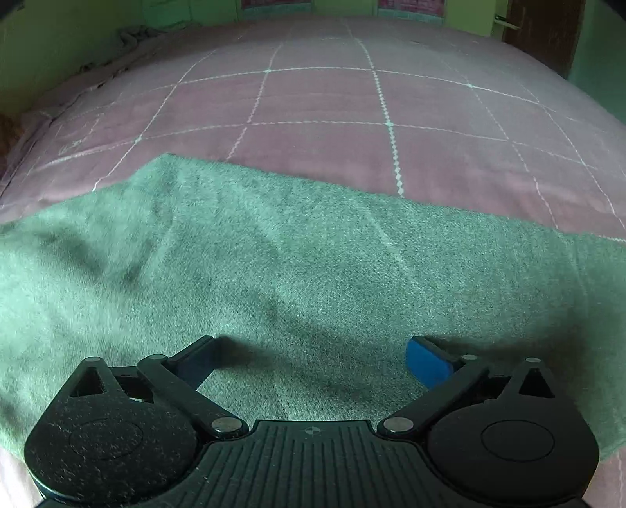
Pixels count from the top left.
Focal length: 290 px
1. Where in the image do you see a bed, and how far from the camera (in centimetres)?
(x=352, y=110), 27.4 centimetres
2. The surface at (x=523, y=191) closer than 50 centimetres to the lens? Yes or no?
yes
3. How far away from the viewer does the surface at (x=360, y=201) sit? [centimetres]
17.6 centimetres
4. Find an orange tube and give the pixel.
no orange tube in this image
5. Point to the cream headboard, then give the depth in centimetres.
no cream headboard in view
